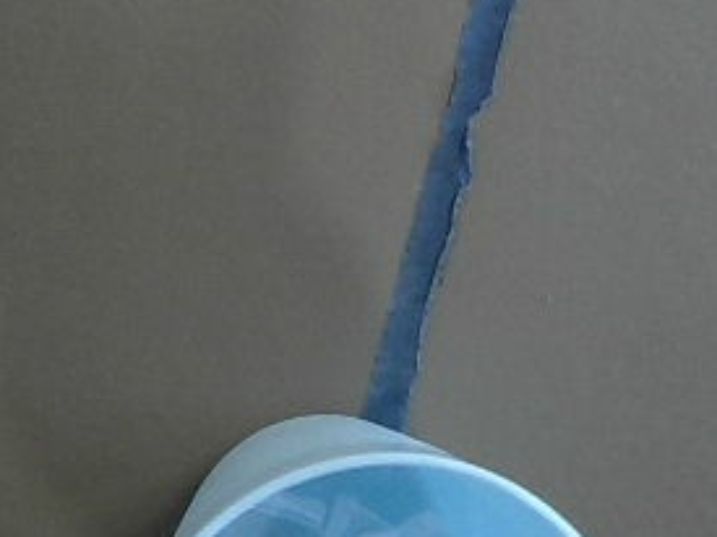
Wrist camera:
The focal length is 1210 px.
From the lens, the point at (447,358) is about 26 cm away.
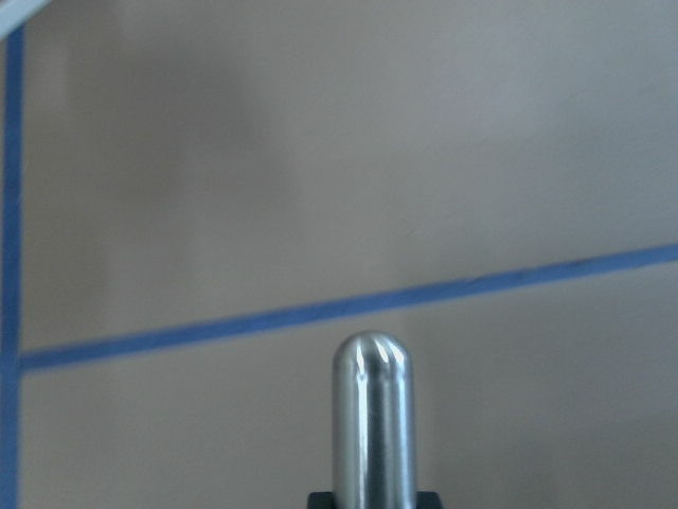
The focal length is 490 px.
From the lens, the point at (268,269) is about 25 cm away.
